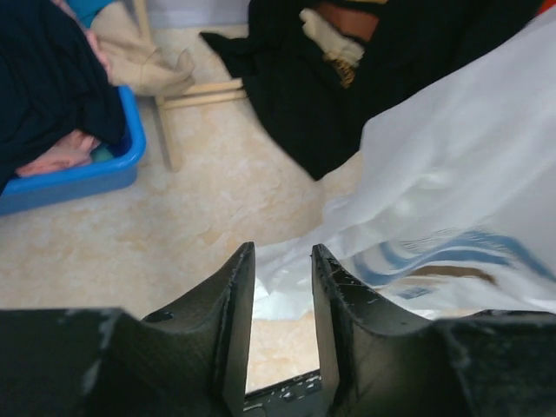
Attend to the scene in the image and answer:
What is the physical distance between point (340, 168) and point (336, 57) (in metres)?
0.199

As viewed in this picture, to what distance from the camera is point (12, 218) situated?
51.4cm

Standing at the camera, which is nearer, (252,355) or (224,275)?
(224,275)

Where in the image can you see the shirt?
(452,191)

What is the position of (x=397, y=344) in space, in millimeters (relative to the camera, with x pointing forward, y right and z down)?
(44, 15, 18)

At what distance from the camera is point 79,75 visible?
47.2cm

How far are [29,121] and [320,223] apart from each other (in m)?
0.456

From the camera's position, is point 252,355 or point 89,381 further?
point 252,355

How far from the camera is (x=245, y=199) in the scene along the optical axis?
0.597 metres

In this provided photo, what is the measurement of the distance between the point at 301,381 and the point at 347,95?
467 mm

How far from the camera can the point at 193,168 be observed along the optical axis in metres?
0.600

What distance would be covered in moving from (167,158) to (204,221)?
0.440ft

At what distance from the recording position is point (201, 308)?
80 millimetres

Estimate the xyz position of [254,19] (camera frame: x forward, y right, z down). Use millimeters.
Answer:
(640, -54, -360)

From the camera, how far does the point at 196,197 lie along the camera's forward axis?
0.581m

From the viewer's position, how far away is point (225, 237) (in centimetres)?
56.6

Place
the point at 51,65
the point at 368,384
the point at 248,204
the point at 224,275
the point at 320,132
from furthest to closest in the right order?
the point at 320,132
the point at 248,204
the point at 51,65
the point at 224,275
the point at 368,384

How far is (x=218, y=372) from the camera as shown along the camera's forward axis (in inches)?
3.05
